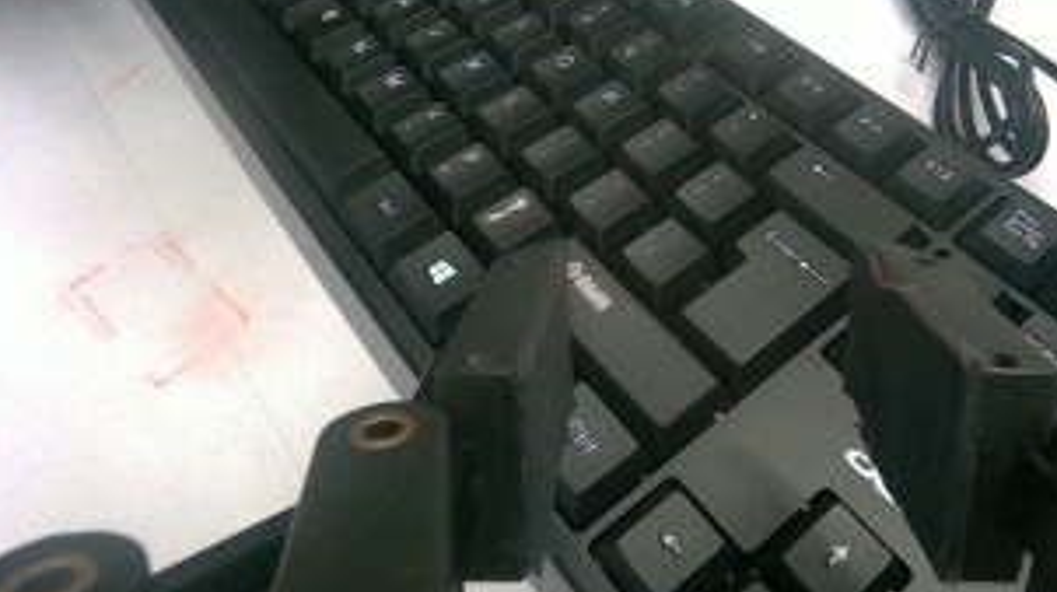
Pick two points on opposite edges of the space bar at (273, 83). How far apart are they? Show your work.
Physical size ≈ 1.6 cm
Opposite edges: (252, 100), (303, 62)
Size in the image = √((303 - 252)² + (100 - 62)²) = 64 px
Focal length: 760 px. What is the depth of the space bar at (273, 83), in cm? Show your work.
Distance from the camera = focal length · physical size / size in the image = 760 · 1.6 / 64 = 19.0 cm
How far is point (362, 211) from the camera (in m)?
0.169
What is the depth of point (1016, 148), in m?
0.184
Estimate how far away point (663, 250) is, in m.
0.158
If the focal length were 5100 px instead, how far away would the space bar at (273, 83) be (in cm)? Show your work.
Distance from the camera = focal length · physical size / size in the image = 5100 · 1.6 / 64 = 127.5 cm
